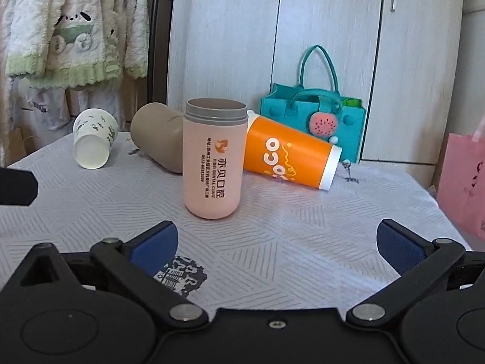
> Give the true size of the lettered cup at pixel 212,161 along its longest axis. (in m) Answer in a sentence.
At its longest, the lettered cup at pixel 212,161 measures roughly 0.119 metres.
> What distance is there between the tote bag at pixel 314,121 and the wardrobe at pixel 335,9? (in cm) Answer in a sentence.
The distance from the tote bag at pixel 314,121 to the wardrobe at pixel 335,9 is 41.4 centimetres.
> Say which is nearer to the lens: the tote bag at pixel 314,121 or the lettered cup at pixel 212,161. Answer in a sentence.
Checking the tote bag at pixel 314,121 against the lettered cup at pixel 212,161, the one with less depth is the lettered cup.
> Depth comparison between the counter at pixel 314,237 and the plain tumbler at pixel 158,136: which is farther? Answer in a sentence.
Comparing the plain tumbler at pixel 158,136 and the counter at pixel 314,237, the more distant object is the plain tumbler.
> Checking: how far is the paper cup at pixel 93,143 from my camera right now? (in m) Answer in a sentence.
The range from the camera to the paper cup at pixel 93,143 is 0.353 metres.
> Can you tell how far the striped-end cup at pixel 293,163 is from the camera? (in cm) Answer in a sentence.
The estimated depth of the striped-end cup at pixel 293,163 from the camera is 37.8 centimetres.
